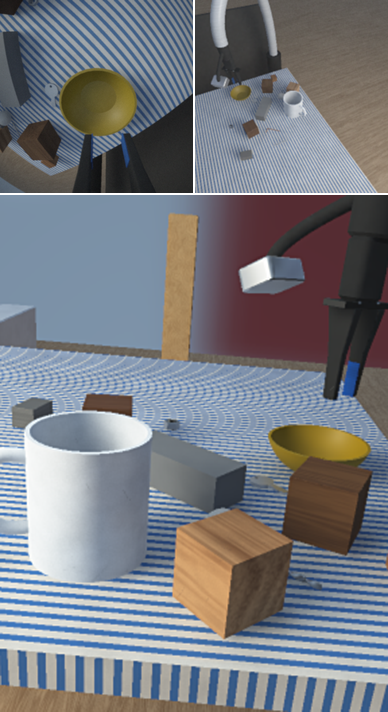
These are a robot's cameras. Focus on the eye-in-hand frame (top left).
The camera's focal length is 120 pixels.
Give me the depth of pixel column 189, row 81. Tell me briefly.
Pixel column 189, row 81 has a depth from the camera of 164 millimeters.

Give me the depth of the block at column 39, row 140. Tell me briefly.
The block at column 39, row 140 has a depth from the camera of 170 millimeters.

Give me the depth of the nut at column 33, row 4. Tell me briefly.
The nut at column 33, row 4 has a depth from the camera of 122 millimeters.

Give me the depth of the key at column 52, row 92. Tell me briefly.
The key at column 52, row 92 has a depth from the camera of 184 millimeters.

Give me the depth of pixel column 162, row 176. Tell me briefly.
Pixel column 162, row 176 has a depth from the camera of 326 millimeters.

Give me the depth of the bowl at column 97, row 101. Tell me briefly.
The bowl at column 97, row 101 has a depth from the camera of 185 millimeters.

